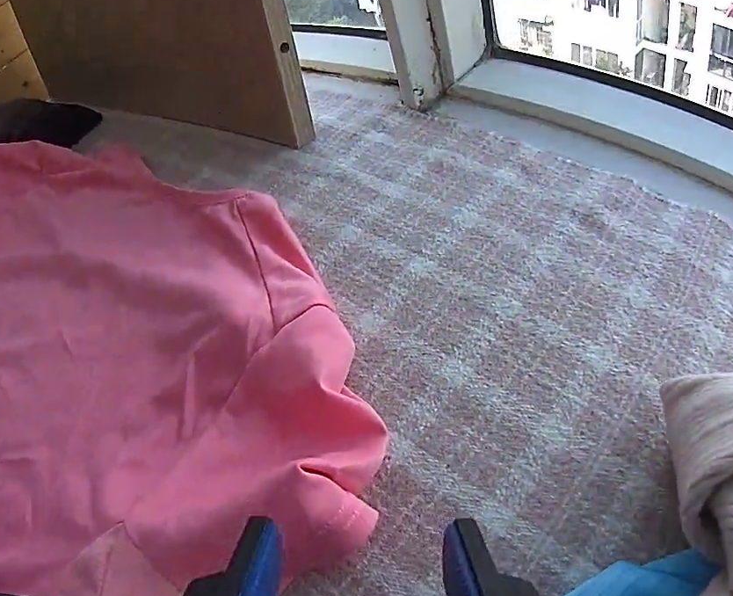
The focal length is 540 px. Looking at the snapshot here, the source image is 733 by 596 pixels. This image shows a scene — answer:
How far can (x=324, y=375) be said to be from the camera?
20.8cm

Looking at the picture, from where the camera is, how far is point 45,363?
0.28 m

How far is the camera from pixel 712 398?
13.6cm

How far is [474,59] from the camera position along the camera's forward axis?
1.128ft

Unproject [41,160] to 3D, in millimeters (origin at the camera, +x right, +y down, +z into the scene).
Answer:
(-290, -137, 419)

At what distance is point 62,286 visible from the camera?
321 mm

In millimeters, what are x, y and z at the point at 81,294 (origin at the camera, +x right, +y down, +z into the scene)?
(-179, -8, 309)

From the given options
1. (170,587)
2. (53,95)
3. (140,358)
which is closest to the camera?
(170,587)

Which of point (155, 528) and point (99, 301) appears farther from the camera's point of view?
point (99, 301)

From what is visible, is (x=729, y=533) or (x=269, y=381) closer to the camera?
(x=729, y=533)

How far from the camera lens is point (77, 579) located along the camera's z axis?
17.8 cm

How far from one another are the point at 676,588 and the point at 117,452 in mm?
231

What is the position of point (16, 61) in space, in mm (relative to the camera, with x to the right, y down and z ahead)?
(-513, -383, 636)

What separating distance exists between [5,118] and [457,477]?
22.81 inches

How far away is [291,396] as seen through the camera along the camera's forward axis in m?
0.21

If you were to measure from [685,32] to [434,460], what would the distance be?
28.0 centimetres

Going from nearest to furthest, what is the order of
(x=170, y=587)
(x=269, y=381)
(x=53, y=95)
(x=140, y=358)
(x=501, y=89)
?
(x=170, y=587), (x=269, y=381), (x=140, y=358), (x=501, y=89), (x=53, y=95)

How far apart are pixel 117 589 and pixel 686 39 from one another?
1.309 ft

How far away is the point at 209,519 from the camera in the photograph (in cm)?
18.2

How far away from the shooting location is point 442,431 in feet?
0.67

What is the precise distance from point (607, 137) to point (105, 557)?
338mm

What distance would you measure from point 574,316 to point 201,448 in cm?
16.9

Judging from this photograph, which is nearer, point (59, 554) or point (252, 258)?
point (59, 554)
